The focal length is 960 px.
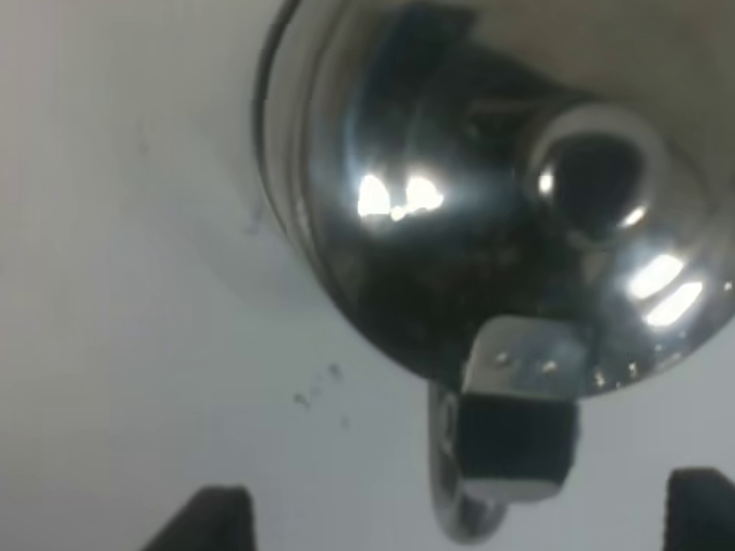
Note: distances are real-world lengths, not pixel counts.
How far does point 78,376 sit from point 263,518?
0.185 feet

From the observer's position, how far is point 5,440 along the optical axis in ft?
0.746

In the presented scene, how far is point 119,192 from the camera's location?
0.216 metres

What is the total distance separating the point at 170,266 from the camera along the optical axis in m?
0.221

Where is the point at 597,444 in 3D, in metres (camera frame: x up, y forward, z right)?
(-0.043, 0.246, 0.059)

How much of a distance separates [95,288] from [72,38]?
54mm

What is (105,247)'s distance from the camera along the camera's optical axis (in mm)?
219

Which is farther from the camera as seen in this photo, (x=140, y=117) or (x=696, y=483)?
(x=140, y=117)

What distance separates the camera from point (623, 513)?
25.1 cm

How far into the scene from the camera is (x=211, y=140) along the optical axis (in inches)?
8.48

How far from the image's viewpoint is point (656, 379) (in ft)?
0.798

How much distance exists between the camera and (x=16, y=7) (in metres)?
0.206

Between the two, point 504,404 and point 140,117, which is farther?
point 140,117

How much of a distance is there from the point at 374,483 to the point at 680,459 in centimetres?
8.0

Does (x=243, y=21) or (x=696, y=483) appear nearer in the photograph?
(x=696, y=483)

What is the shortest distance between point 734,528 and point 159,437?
0.516 ft

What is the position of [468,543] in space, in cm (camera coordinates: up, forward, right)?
(-6.9, 24.8, 2.6)

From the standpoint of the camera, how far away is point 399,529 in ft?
0.800

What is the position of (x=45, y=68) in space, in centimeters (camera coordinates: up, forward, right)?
(4.4, 20.9, -6.8)
